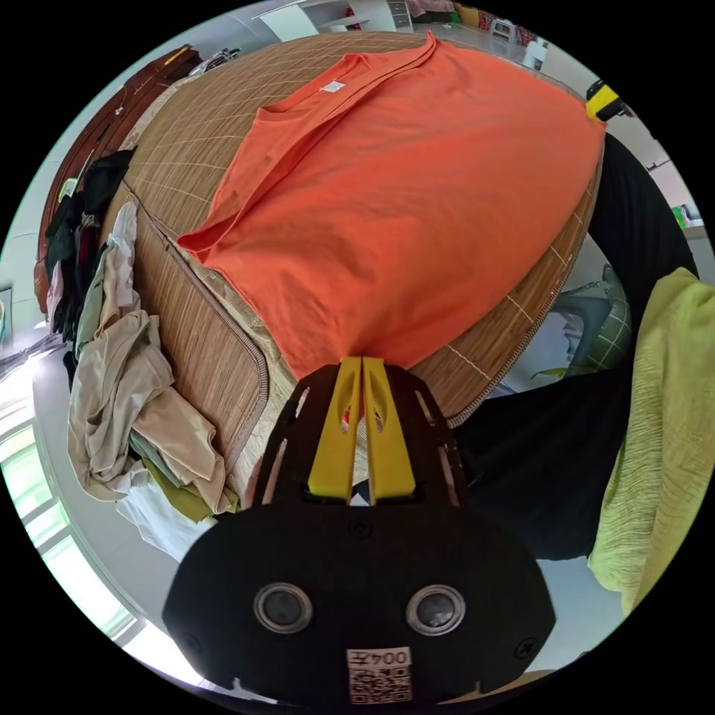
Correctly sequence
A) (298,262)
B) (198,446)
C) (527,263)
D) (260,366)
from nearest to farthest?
(527,263), (298,262), (260,366), (198,446)

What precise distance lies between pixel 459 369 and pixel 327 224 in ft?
0.685

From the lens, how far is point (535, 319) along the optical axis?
0.169 meters

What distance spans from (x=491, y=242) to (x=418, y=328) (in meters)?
0.114

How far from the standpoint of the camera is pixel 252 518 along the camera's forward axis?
46 mm

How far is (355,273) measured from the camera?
0.201m

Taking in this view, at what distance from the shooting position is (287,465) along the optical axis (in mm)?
67

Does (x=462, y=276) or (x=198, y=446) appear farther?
(x=198, y=446)

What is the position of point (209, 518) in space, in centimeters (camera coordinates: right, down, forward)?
(-31.7, 32.6, 30.4)

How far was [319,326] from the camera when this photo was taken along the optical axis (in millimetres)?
219

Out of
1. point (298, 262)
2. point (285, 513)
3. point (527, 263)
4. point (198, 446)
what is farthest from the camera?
point (198, 446)

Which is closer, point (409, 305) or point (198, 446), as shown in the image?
point (409, 305)

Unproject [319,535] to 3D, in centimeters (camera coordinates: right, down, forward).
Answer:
(-1.0, 4.5, 4.4)

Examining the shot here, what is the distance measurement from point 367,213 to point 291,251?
96 millimetres

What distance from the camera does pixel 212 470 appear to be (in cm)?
31.9

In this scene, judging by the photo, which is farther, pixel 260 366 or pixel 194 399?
pixel 194 399

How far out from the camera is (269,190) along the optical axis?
21.3 centimetres

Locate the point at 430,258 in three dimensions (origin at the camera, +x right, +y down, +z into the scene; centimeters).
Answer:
(6.8, -10.0, 17.7)

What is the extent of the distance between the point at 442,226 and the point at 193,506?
0.612 metres

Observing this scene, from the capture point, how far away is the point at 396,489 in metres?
0.061

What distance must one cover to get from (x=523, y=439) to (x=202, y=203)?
0.658m

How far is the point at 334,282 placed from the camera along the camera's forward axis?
20.8 cm

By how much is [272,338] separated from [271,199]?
0.627 ft
